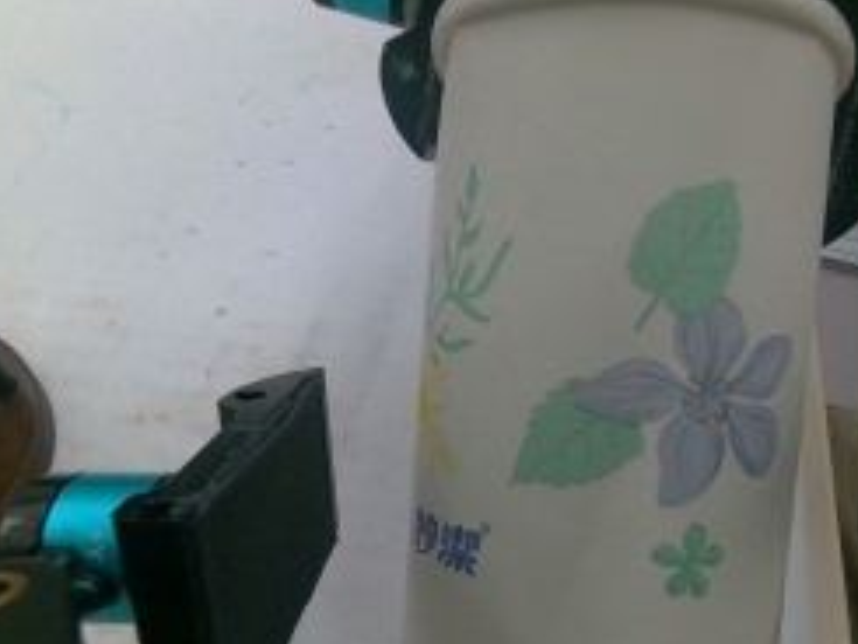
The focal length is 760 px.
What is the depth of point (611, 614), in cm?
8.5
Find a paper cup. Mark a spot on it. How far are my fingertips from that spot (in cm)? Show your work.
Where the fingertips would meet: pixel (597, 459), depth: about 11.4 cm
Paper cup: pixel (642, 99), depth: about 7.6 cm
Ahead = object depth - fingertip depth = 7.6 - 11.4 = -3.8 cm
Right of the fingertips: about 0.1 cm
Down from the fingertips: about -3.8 cm
Total distance = sqrt(ahead^2 + right^2 + down^2) = sqrt((-3.8)^2 + 0.1^2 + (-3.8)^2) = 5.4 cm
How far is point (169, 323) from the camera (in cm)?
25.6
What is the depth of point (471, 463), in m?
0.087
